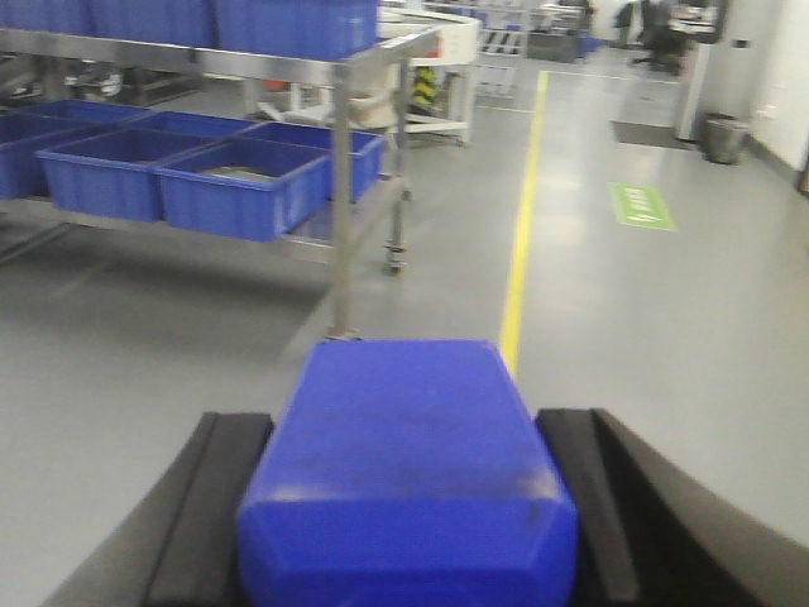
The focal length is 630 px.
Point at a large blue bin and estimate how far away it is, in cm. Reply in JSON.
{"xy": [408, 487], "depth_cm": 8.2}
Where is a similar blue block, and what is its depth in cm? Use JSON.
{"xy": [99, 176], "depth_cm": 175.8}
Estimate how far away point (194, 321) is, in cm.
199.6
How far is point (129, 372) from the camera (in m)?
1.74
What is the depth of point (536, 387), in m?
1.80
